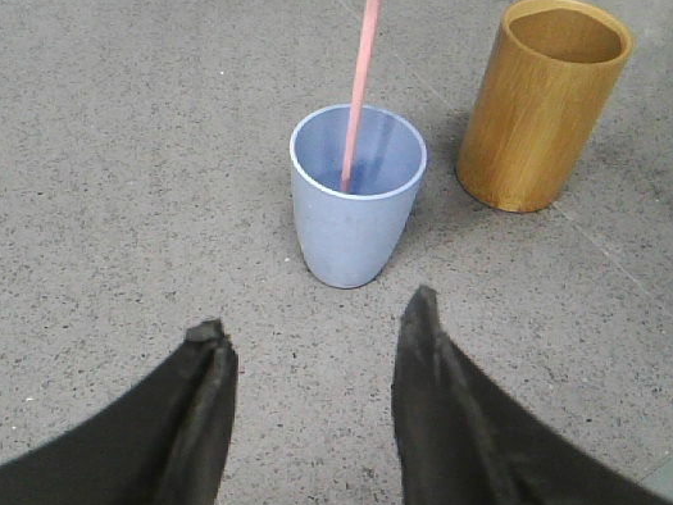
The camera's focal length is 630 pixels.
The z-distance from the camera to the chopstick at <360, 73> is 32.0 centimeters.
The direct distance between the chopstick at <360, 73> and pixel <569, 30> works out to 19.5 centimeters.
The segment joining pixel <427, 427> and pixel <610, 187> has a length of 44.9 centimeters.
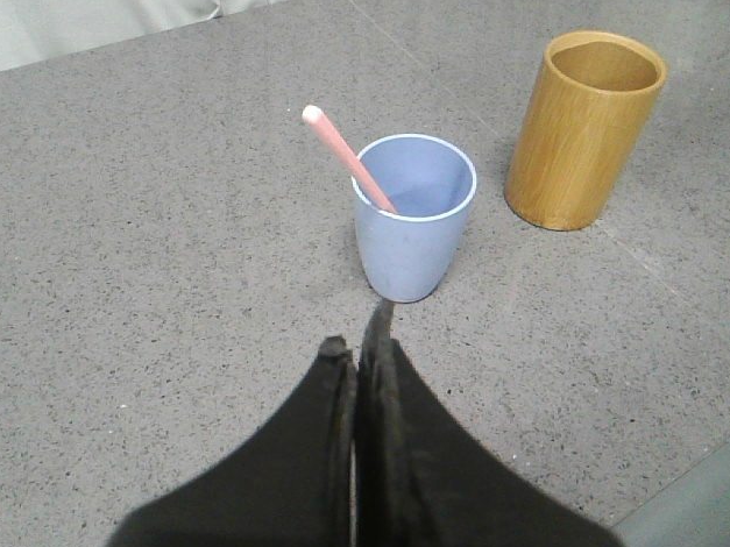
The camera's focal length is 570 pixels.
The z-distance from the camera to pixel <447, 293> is 42.7 centimeters.
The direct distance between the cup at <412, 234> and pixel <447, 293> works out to 10.1 centimeters.
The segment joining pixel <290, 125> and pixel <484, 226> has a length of 21.6 centimeters.
